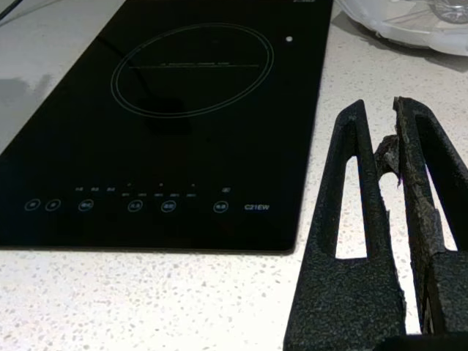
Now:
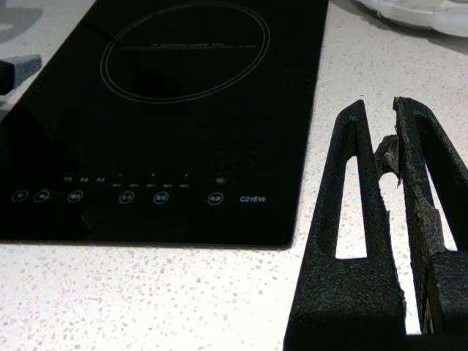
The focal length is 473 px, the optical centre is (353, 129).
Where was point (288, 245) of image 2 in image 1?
[291, 251]
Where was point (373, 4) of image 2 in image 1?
[372, 24]
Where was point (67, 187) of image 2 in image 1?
[78, 196]
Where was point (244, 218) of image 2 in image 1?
[249, 225]
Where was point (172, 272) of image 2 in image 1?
[178, 276]
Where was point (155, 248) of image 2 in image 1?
[162, 253]
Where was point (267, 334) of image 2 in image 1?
[270, 335]
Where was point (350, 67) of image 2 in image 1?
[350, 85]
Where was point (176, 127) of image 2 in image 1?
[183, 140]
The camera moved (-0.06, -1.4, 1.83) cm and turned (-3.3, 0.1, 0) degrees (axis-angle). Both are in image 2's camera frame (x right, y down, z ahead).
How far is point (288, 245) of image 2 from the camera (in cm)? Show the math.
Same point in image 1: (291, 251)
Lens distortion: small
Corrected for the turn = (291, 251) rotated by (3.3, -0.1, 0) degrees = (291, 222)
Disparity in y = 222 - 245 = -23 px
Pixels from centre = 222 - 129 = 93 px
Depth = (focal length * move down - pixels from centre * move ahead) / disparity = (473 * (-1.4) - 93 * 1.83) / (-23) = (-662.2 - 170.19) / (-23) = -832.39 / (-23) = 36.2 cm
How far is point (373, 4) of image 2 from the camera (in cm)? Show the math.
Same point in image 1: (372, 24)
Lens distortion: small
Corrected for the turn = (372, 24) rotated by (3.3, -0.1, 0) degrees = (371, -5)
Disparity in y = -5 - 4 = -9 px, too small to triangulate
Estimated depth ~ 53.6 cm
